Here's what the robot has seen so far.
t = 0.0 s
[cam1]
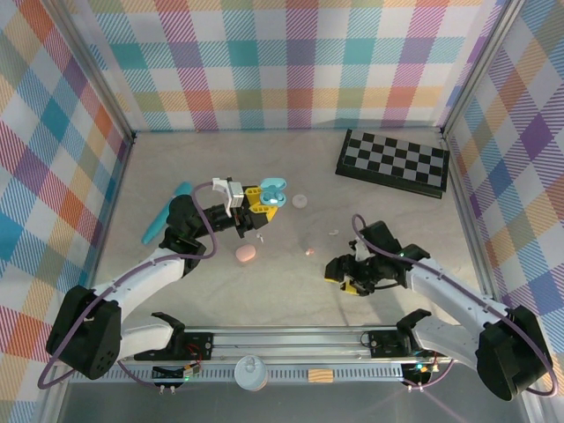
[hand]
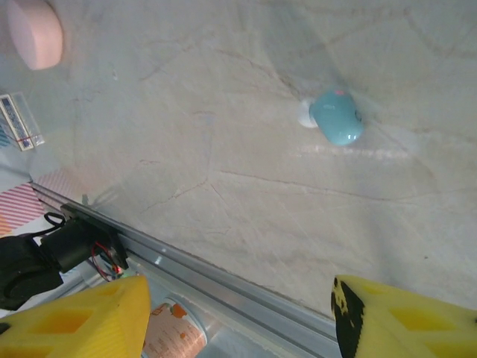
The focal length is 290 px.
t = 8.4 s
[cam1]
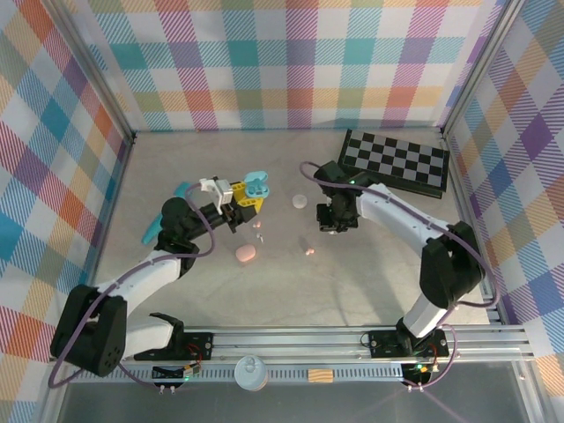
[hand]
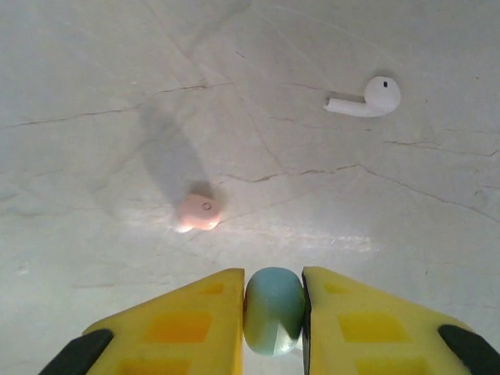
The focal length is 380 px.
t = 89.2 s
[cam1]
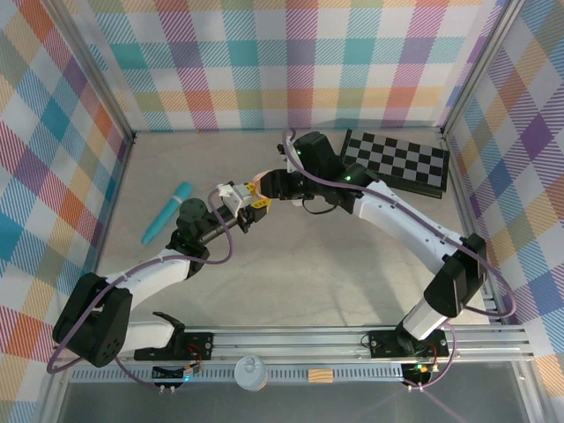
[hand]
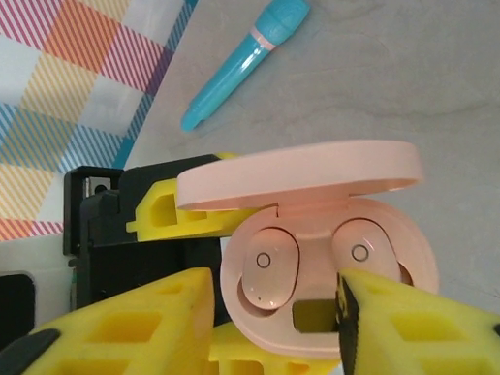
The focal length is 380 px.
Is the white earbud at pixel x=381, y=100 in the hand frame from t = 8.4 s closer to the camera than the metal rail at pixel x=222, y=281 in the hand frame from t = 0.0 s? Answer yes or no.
yes
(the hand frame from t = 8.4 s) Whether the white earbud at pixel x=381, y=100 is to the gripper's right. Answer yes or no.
yes
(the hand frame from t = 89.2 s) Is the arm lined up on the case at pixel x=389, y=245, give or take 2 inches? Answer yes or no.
yes
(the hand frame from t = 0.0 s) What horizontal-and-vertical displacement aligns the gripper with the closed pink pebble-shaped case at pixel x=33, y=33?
left by 6.2 inches and up by 2.9 inches
